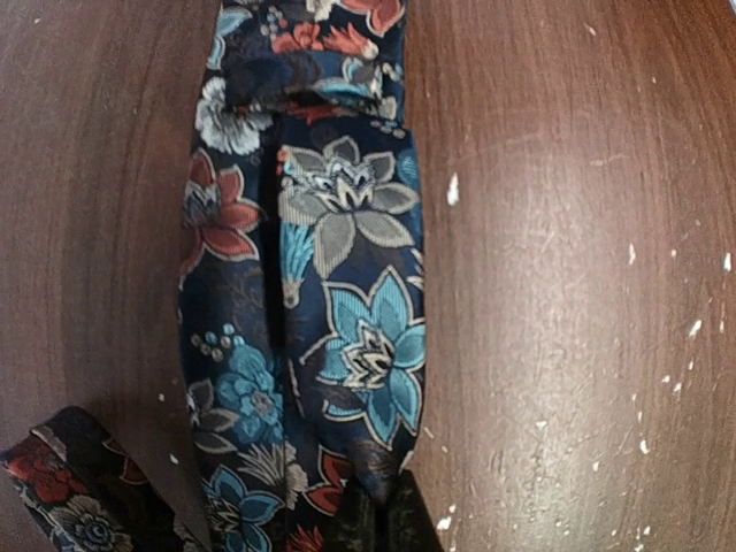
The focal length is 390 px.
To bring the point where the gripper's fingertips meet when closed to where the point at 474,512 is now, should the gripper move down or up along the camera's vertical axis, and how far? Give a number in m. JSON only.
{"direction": "down", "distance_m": 0.019}

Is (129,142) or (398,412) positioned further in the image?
(129,142)

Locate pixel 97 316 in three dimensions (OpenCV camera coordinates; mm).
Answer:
(-97, 10, 110)

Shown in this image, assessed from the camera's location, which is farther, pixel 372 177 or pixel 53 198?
pixel 53 198

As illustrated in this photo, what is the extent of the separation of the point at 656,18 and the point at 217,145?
0.190 metres

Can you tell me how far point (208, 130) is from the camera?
0.317ft

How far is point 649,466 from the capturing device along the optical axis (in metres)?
0.107

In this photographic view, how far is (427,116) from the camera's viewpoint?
112mm

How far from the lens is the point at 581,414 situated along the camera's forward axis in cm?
10.8

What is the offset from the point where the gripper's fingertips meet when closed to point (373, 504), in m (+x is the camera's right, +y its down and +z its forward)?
(-0.002, -0.004, -0.015)

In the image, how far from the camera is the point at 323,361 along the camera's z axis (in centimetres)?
8.3

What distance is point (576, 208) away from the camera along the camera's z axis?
0.111 meters

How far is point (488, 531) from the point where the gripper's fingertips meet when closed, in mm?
47

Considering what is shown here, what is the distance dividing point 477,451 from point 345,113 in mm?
103

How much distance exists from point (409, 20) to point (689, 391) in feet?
0.553

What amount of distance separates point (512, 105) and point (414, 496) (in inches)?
4.61

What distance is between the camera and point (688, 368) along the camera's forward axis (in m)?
0.108

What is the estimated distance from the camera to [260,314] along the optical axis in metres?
0.102

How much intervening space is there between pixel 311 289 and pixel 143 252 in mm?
69

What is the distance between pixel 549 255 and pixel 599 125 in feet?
0.174

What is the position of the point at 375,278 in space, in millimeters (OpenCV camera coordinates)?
(-1, -2, 85)

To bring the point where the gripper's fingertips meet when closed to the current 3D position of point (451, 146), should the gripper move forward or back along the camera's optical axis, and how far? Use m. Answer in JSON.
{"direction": "forward", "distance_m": 0.018}

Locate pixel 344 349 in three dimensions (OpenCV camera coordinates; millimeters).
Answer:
(-7, 13, 84)

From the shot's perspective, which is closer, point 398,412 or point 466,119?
point 398,412

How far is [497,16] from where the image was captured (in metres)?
0.113
